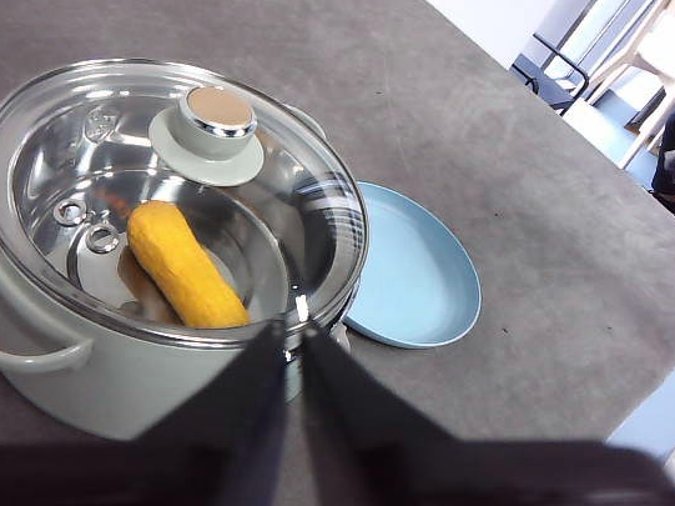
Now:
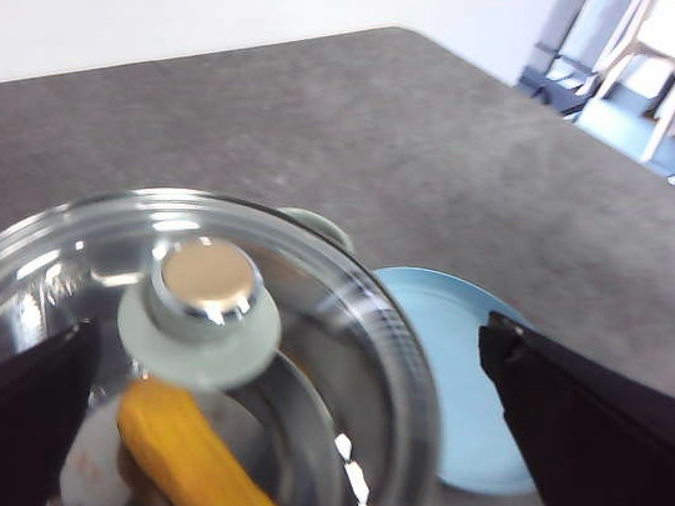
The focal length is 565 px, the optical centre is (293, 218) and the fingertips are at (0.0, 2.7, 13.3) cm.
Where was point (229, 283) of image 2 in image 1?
[233, 119]
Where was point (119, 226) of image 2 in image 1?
[153, 88]
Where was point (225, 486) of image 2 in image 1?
[203, 276]
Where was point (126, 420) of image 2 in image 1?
[135, 225]
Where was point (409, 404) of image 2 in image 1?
[347, 247]
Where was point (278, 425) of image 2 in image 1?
[247, 265]
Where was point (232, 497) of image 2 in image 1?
[208, 284]
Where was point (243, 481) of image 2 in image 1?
[217, 276]
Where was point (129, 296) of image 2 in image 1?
[158, 121]
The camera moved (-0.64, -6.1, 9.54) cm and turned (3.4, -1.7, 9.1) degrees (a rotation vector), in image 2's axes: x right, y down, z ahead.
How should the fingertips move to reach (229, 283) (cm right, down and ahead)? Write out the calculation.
Match in image 1: (233, 119)
Lens distortion: small
With the camera's turn undone = (233, 119) rotated by (-3.4, 1.7, -9.1) degrees = (238, 163)
Disparity in y = 163 - 283 = -120 px
Pixels from centre = 163 - 218 = -55 px
Depth = (focal length * move down - pixels from centre * move ahead) / disparity = (565 * (-6.1) - (-55) * 9.54) / (-120) = (-3446.5 - (-524.7)) / (-120) = -2921.8 / (-120) = 24.3 cm
Right of the camera = (x - centre x) * depth / focal length = (229 - 293) * 24.3 / 565 = -2.8 cm
Down from the camera = (y - centre y) * depth / focal length = (283 - 218) * 24.3 / 565 = 2.8 cm
From the fingertips = (right, down, depth) - fingertips = (-2.8, 2.8, 24.3) - (0.0, 2.7, 13.3) = (-2.8, 0.1, 11.0) cm
Would closing now pinch that exact spot? no
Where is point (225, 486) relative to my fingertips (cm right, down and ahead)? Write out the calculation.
Match in image 1: (203, 276)
Lens distortion: small
With the camera's turn undone = (203, 276) rotated by (-3.4, 1.7, -9.1) degrees = (232, 322)
Disparity in y = 322 - 486 = -164 px
Pixels from centre = 322 - 218 = 104 px
Depth = (focal length * move down - pixels from centre * move ahead) / disparity = (565 * (-6.1) - 104 * 9.54) / (-164) = (-3446.5 - 992.16) / (-164) = -4438.66 / (-164) = 27.1 cm
Right of the camera = (x - centre x) * depth / focal length = (225 - 293) * 27.1 / 565 = -3.3 cm
Down from the camera = (y - centre y) * depth / focal length = (486 - 218) * 27.1 / 565 = 12.9 cm
From the fingertips = (right, down, depth) - fingertips = (-3.3, 12.9, 27.1) - (0.0, 2.7, 13.3) = (-3.3, 10.2, 13.8) cm
Would closing now pinch that exact spot? no
